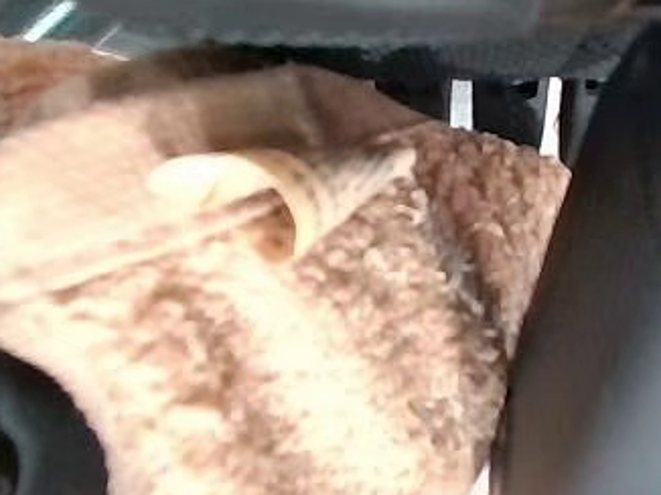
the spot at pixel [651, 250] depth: 50 mm
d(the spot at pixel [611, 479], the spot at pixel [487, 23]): 53 mm
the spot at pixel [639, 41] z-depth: 55 mm
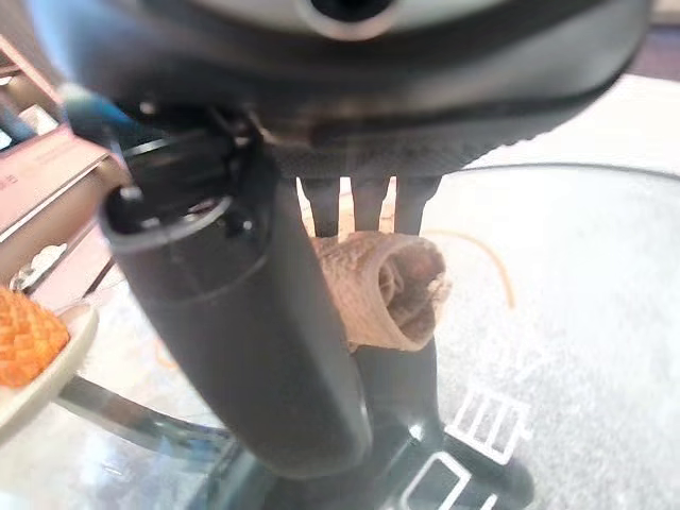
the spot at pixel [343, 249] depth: 105 mm
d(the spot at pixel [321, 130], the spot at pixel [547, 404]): 112 mm
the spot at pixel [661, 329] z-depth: 102 mm
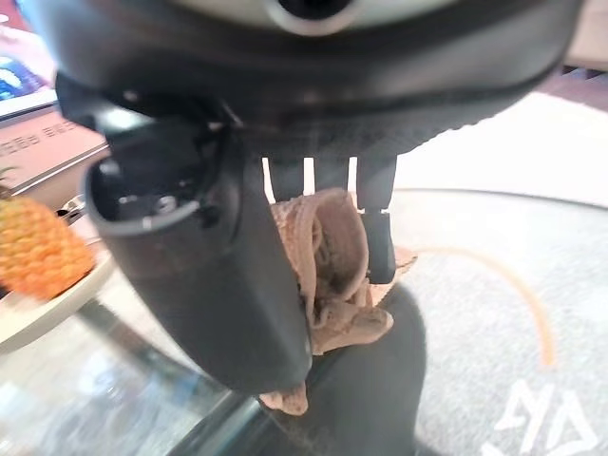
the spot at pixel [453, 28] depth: 41 mm
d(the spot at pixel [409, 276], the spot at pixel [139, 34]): 161 mm
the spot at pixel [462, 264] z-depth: 157 mm
